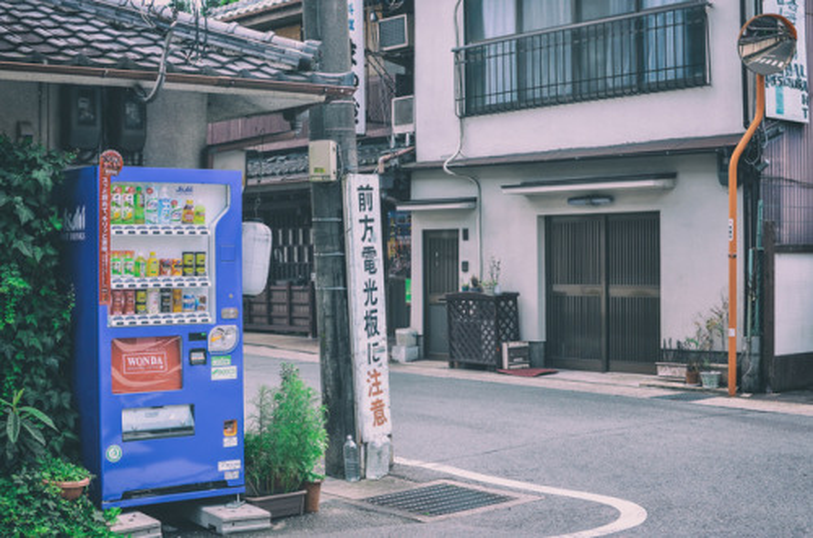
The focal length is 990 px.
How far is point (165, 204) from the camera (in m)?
7.469
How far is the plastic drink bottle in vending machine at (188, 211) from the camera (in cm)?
757.0
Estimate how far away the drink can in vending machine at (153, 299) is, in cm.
742.6
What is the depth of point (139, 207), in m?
7.369
